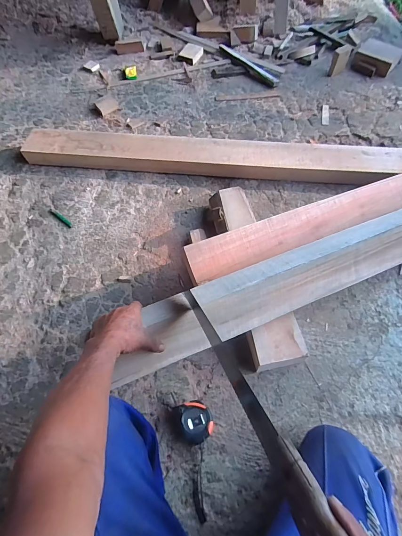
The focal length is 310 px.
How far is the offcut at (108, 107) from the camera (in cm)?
126.4
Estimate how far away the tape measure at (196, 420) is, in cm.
67.7
